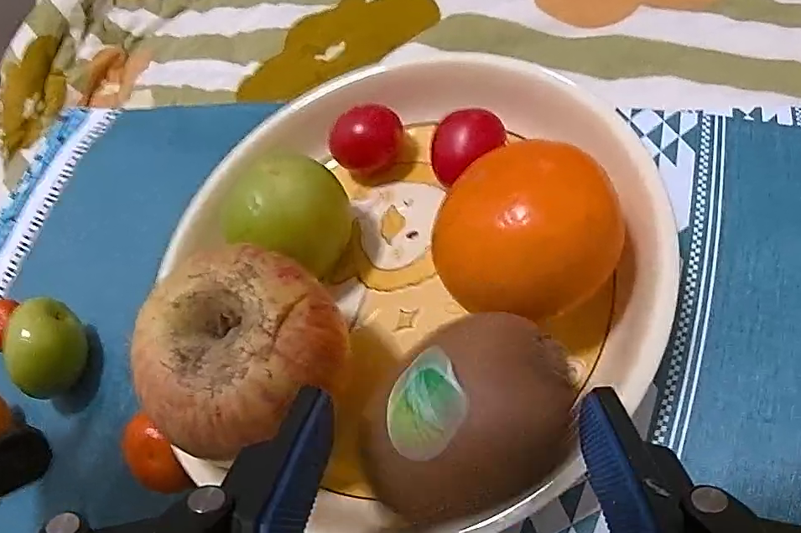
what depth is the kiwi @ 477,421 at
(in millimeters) It's 119 mm away.
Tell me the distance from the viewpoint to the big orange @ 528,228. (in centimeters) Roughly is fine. About 14 cm from the camera.
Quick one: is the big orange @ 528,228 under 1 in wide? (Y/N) N
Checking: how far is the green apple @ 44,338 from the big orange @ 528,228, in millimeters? My estimate is 242 mm.
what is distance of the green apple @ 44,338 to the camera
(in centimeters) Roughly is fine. Roughly 20 cm.
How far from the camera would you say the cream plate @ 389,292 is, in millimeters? Looks like 198 mm.
